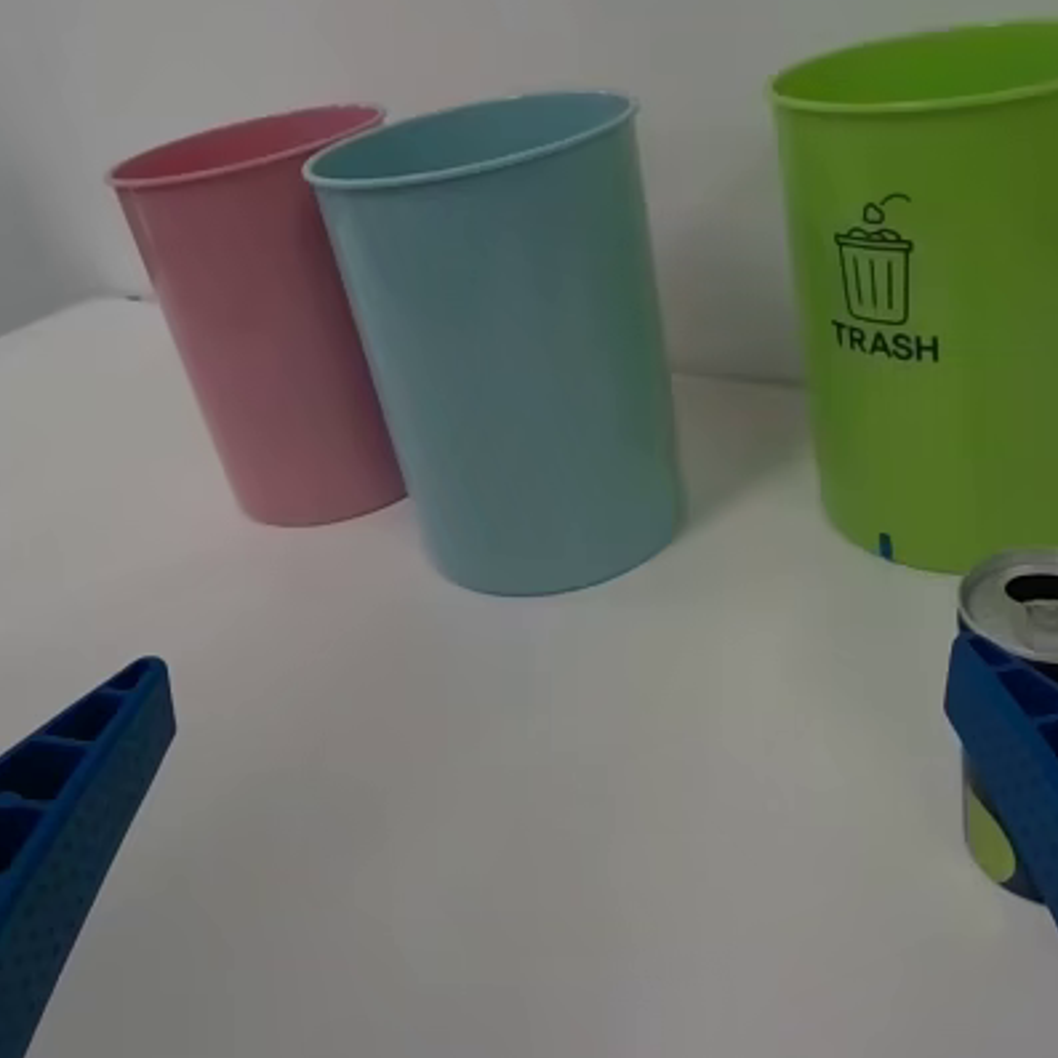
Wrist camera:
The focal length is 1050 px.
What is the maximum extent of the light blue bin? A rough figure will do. I make the light blue bin about 263 mm.
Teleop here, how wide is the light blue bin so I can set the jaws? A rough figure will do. 141 mm wide.
